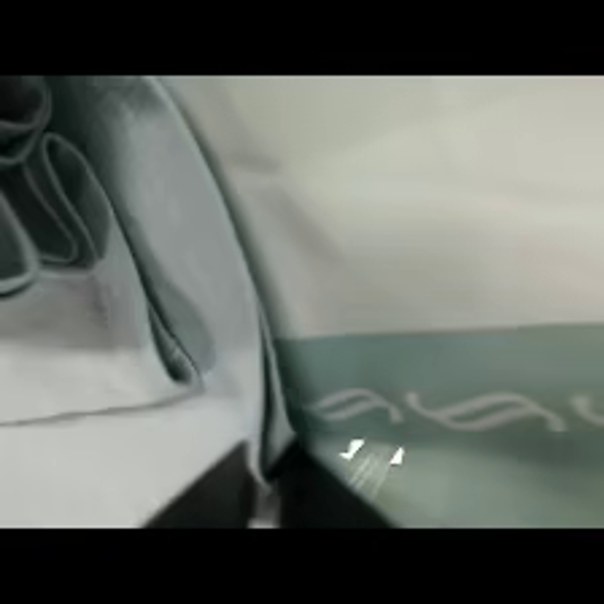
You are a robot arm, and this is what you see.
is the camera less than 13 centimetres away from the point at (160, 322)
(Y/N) N
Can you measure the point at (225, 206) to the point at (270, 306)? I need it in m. Around 0.025 metres, point to point.
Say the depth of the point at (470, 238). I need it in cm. Looks like 10.6 centimetres.
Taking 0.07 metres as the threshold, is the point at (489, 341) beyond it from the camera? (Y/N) Y
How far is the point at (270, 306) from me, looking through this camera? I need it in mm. Its depth is about 142 millimetres.
